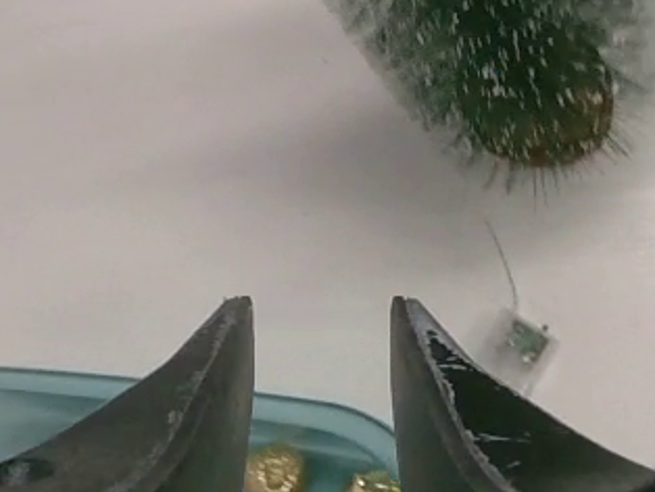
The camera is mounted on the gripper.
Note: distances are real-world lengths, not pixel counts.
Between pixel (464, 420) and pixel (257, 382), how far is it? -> 42.7 centimetres.
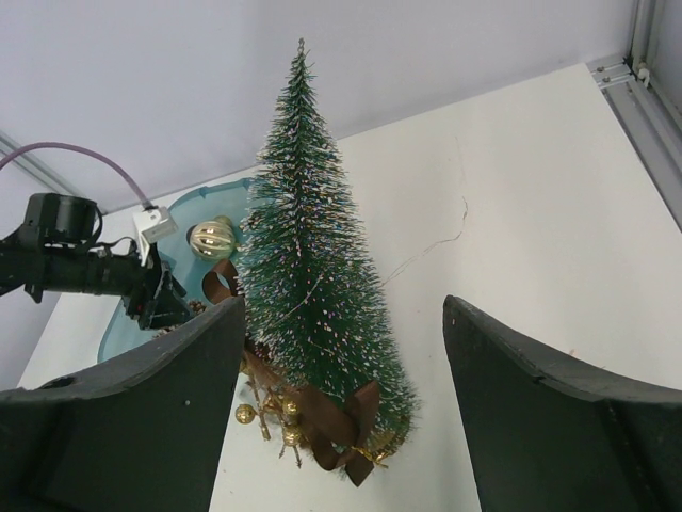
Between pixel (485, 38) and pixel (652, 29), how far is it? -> 24.0 centimetres.
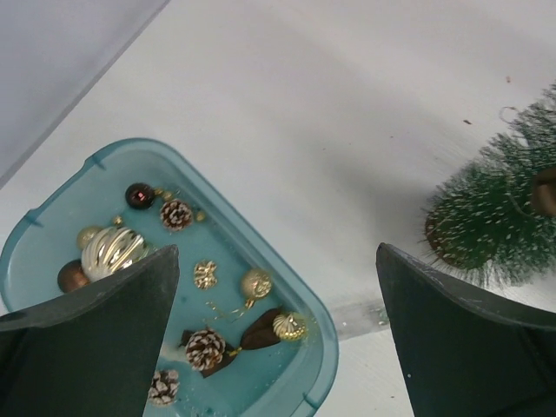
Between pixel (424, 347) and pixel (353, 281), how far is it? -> 32.9 centimetres.
